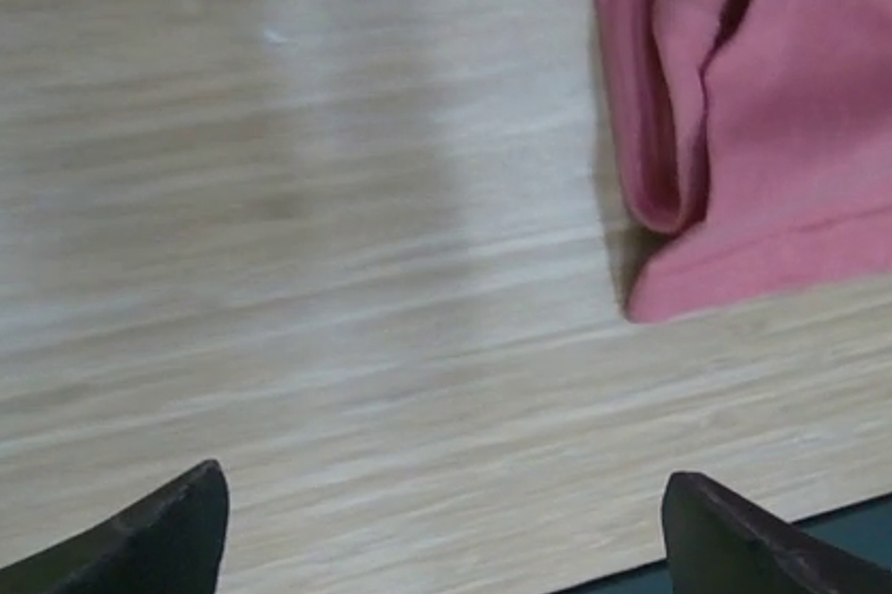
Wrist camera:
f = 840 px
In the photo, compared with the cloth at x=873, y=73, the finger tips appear lower.
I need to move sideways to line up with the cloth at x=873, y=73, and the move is 128 mm to the right.
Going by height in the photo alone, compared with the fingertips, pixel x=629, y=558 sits lower.
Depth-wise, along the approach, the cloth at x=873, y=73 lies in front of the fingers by 154 mm.
